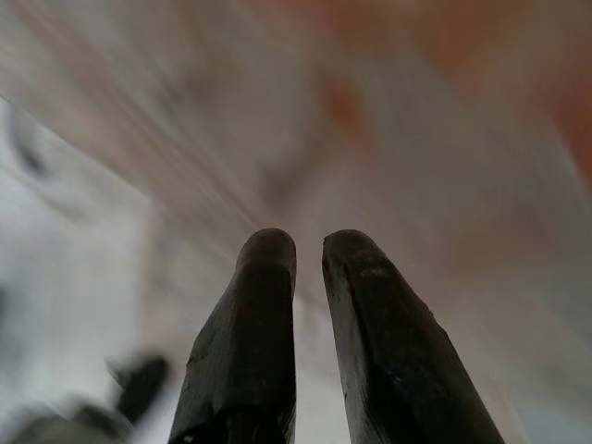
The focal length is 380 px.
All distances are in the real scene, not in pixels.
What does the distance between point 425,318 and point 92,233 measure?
95.1 centimetres

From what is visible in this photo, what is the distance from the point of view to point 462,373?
0.200 feet

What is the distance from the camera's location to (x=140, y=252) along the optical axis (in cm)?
86.1

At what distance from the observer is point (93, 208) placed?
33.37 inches

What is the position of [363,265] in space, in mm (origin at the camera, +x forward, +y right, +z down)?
(73, 14, 10)

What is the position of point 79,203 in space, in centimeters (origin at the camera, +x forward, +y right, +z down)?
(84.8, -49.8, -3.2)

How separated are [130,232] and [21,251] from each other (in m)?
0.28

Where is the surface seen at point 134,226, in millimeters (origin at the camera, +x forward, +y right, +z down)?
(842, -367, 21)

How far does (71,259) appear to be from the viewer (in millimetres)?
879

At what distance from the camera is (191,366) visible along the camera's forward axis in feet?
0.20

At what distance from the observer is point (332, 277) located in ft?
0.29

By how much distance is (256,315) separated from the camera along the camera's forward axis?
6.1 centimetres

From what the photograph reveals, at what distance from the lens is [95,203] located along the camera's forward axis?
2.753 ft

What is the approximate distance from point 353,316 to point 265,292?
0.02 m

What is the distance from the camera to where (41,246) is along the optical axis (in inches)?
34.51
